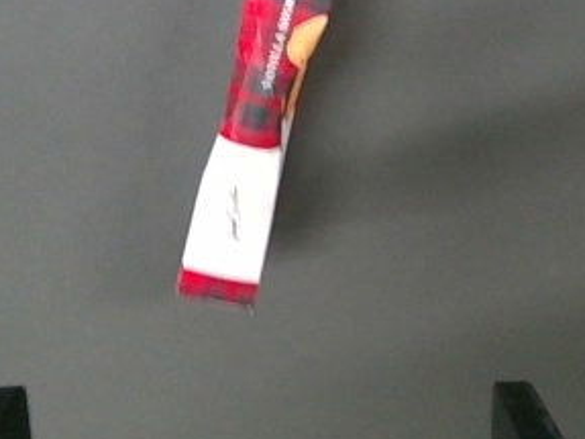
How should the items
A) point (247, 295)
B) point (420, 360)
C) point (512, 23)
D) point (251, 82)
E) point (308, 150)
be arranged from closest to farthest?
point (251, 82) → point (247, 295) → point (512, 23) → point (308, 150) → point (420, 360)

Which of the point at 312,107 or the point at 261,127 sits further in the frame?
the point at 312,107

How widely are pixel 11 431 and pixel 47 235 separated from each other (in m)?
0.376

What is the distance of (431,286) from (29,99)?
0.912 feet

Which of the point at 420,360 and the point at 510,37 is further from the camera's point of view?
the point at 420,360

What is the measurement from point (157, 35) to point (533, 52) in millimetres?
222

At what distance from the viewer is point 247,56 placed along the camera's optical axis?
360mm

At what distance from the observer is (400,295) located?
20.64 inches

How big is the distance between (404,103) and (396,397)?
20.8cm

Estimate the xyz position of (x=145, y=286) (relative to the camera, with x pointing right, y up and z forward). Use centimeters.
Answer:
(-9.5, -4.2, 52.2)

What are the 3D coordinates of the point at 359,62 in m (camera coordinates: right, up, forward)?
(0.040, 0.094, 0.462)

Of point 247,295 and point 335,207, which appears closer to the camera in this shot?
point 247,295

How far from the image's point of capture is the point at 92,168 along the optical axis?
48.9 centimetres

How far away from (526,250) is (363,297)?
110mm

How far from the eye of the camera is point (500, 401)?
0.146 m

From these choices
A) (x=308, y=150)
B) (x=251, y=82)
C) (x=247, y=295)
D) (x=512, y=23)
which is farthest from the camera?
(x=308, y=150)

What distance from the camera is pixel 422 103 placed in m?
0.472

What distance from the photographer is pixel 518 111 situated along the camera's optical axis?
1.556ft

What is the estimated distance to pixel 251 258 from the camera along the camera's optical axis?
409 mm

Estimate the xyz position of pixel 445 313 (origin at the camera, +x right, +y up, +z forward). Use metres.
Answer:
(0.101, -0.061, 0.530)

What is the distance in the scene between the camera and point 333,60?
1.516ft

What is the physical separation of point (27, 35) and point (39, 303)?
175 millimetres

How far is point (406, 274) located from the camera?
51.8 centimetres
